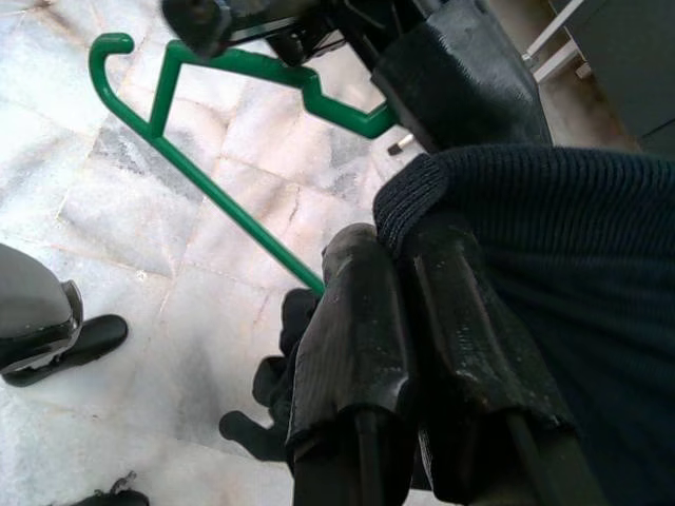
1. between the spot at (484,167) and the spot at (250,288) which is further from camera
Answer in JSON.
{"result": "spot at (250,288)"}
2. camera-to-spot at (306,142) minus camera-to-spot at (614,365), in centimetres? Answer in JSON.
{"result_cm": 92.4}
3. Estimate how far from the lens the spot at (79,192) is. Answer in centimetres. Answer in JSON.
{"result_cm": 81.7}
4. Ranking the spot at (500,317) and the spot at (71,318) by distance from the camera, which comes out farther? Answer in JSON.
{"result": "spot at (71,318)"}
